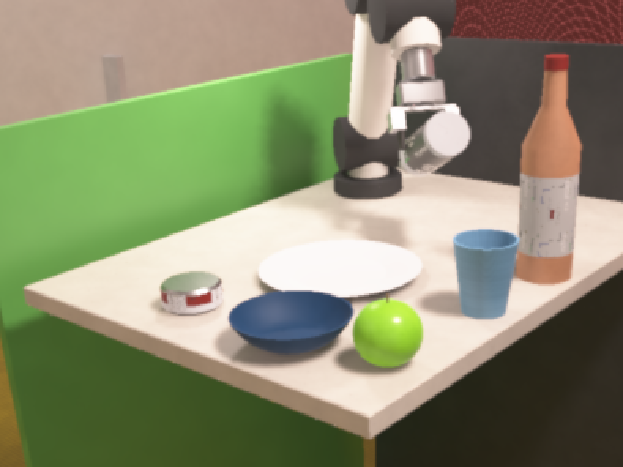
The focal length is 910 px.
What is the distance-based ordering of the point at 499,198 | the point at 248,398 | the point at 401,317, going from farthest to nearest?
1. the point at 248,398
2. the point at 499,198
3. the point at 401,317

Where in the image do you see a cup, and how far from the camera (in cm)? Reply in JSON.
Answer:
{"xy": [484, 270], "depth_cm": 113.4}

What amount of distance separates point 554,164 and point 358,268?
0.315 metres

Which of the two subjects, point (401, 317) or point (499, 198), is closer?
point (401, 317)

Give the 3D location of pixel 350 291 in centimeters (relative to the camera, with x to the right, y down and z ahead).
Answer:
(5.4, 7.9, 125.0)

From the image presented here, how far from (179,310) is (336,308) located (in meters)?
0.220

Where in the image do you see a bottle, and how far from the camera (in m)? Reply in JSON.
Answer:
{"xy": [434, 144], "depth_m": 1.315}

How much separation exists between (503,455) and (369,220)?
678mm

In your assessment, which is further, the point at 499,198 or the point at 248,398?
the point at 248,398

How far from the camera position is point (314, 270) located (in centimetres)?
135.3

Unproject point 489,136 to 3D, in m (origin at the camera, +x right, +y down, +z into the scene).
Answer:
(0.337, -0.181, 1.759)

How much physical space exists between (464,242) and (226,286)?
352 mm

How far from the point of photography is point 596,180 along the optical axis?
1638 millimetres

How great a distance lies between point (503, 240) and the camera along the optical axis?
1.186 metres

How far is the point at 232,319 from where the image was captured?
111.5 cm

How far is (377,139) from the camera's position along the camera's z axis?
1692 mm

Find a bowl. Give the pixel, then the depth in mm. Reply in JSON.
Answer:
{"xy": [290, 321], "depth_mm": 1168}

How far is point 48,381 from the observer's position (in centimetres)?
149.1

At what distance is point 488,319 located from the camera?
1.163m

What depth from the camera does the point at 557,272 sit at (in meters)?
1.262
